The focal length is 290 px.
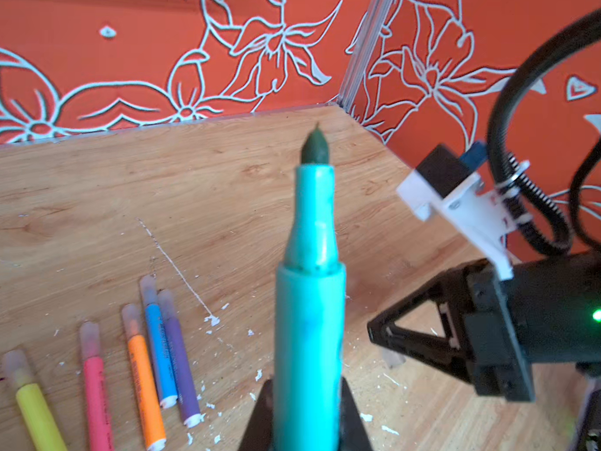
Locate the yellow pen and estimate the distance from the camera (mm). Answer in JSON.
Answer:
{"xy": [46, 428], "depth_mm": 236}

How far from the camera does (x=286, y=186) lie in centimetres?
52.9

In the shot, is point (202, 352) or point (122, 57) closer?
point (202, 352)

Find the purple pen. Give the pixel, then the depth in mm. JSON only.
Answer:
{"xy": [182, 369], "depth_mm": 288}

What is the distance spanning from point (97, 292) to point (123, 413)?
125 millimetres

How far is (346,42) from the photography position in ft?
2.414

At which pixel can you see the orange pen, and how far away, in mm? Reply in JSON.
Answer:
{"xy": [144, 391], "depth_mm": 268}

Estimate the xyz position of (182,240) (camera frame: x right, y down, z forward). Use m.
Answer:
(-0.159, 0.019, 0.397)

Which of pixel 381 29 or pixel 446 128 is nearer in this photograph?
pixel 446 128

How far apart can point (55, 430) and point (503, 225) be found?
14.44 inches

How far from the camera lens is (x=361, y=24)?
0.727 meters

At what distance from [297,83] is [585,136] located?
571 millimetres

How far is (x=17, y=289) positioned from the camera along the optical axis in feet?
0.998

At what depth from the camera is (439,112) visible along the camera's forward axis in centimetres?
68.7

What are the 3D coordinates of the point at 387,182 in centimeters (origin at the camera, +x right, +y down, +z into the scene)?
(18.5, -8.6, 62.5)

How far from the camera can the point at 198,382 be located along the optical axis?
296 mm

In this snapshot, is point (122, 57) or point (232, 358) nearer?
point (232, 358)

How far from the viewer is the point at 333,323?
0.062m

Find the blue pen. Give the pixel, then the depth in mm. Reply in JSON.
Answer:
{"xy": [159, 351], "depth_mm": 291}

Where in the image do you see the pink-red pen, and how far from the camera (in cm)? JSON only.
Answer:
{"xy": [99, 414], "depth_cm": 25.1}

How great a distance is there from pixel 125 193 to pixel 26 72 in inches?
7.99

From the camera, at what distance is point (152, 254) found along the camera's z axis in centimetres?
37.1

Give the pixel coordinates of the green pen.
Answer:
[310, 338]
